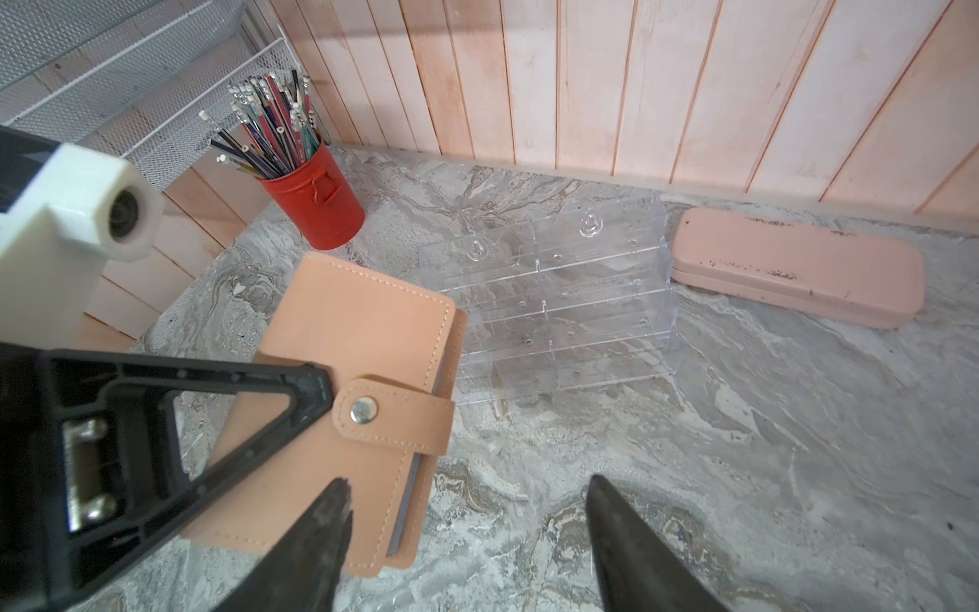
1. Determine the distance from the pale pink case at pixel 827,273 to the card holder at pixel 355,322.
(A) 0.686 m
(B) 1.293 m
(C) 0.364 m
(D) 2.435 m
(C) 0.364 m
2. Do you know how wide the red pencil bucket is?
(A) 0.084 m
(B) 0.043 m
(C) 0.165 m
(A) 0.084 m
3. distance from camera to the red pencil bucket?
(A) 0.608 m
(B) 0.300 m
(C) 0.211 m
(D) 0.427 m
(D) 0.427 m
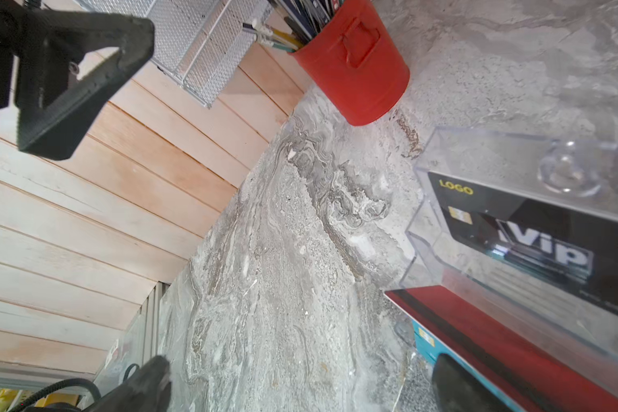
4. Do you know how wide the red pencil cup is?
(A) 0.066 m
(B) 0.320 m
(C) 0.189 m
(D) 0.111 m
(D) 0.111 m
5. distance from camera to the red pencil cup?
(A) 0.155 m
(B) 0.278 m
(B) 0.278 m
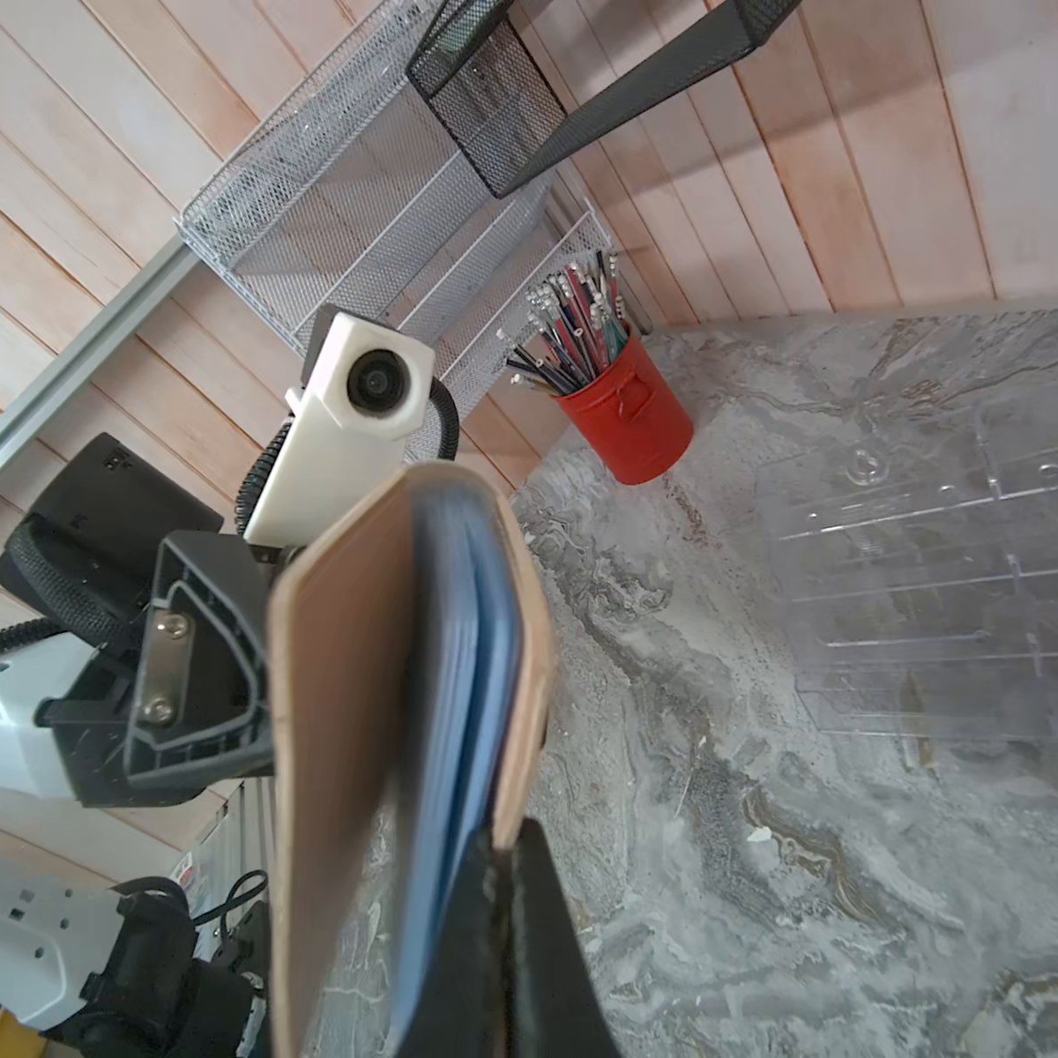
6. distance from camera to the red pencil bucket?
(A) 0.945 m
(B) 0.535 m
(C) 2.947 m
(D) 1.668 m
(B) 0.535 m
